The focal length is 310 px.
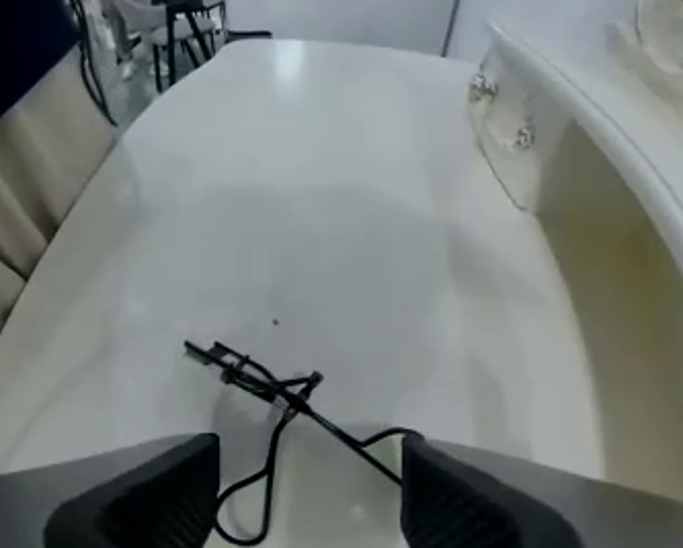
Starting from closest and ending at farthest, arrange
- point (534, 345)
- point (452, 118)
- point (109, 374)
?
point (109, 374), point (534, 345), point (452, 118)

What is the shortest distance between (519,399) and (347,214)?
0.136 metres

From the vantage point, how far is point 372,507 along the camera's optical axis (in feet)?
0.345

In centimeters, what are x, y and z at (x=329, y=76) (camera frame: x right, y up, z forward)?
(-0.9, 20.7, 29.7)

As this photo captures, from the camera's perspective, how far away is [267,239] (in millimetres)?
172

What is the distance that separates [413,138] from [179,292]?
209mm

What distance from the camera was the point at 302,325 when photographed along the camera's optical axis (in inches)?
5.73

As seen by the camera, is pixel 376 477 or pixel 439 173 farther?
pixel 439 173

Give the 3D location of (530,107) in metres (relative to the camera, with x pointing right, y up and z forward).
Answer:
(0.120, 0.104, 0.170)

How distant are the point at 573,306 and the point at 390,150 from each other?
16.2 cm

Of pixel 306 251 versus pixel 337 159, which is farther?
pixel 337 159

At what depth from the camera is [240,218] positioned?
0.179 metres

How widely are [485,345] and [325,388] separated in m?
0.081

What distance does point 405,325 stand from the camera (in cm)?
15.0

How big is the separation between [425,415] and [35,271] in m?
0.237

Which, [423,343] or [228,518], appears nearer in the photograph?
[228,518]

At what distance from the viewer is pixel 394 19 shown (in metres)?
0.889

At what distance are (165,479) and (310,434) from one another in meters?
0.069

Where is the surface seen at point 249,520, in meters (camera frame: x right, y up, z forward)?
(-0.034, -0.096, 0.098)

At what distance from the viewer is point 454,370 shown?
0.455 feet

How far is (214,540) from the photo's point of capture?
9.1 centimetres

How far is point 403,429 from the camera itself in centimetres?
12.2

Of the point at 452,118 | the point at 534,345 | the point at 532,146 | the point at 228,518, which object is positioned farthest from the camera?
the point at 452,118
